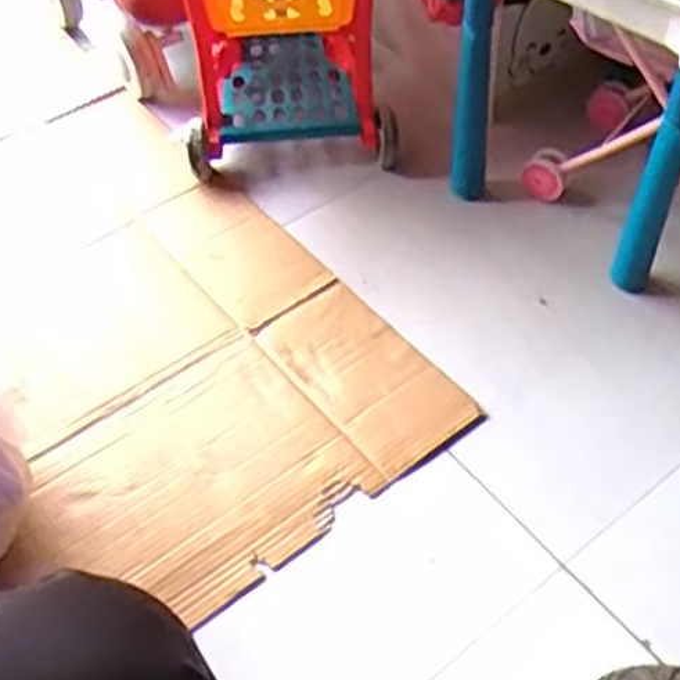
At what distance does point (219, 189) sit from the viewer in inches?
51.29

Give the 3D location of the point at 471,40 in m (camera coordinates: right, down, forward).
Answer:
(0.163, -0.372, 1.092)

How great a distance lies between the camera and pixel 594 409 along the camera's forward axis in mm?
1022

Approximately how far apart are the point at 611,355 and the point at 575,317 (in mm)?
69

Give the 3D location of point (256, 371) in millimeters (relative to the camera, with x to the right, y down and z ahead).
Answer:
(-98, 37, 1080)

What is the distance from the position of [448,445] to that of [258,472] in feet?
0.692

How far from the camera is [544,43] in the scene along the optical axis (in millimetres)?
1326

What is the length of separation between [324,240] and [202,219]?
0.183m

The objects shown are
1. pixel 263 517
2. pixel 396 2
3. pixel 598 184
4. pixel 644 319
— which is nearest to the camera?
pixel 263 517

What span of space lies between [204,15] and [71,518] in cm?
73.2

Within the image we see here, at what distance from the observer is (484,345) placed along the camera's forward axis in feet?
3.575

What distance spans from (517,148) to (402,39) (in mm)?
292

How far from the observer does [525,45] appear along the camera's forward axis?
1.306 metres

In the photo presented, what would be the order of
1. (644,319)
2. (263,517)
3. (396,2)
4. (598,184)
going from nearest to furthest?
(263,517)
(644,319)
(598,184)
(396,2)

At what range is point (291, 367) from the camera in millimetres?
1078

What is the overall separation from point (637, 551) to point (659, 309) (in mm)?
339

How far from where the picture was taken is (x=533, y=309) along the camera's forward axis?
1.128 meters

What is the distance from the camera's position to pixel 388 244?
124.4 cm

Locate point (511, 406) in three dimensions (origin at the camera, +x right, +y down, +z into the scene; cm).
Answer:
(19.8, 7.7, 103.0)

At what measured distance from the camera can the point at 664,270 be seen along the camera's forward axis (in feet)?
3.679

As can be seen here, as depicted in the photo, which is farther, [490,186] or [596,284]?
[490,186]

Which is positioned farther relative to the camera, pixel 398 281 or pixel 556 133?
pixel 556 133

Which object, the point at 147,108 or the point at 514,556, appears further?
the point at 147,108
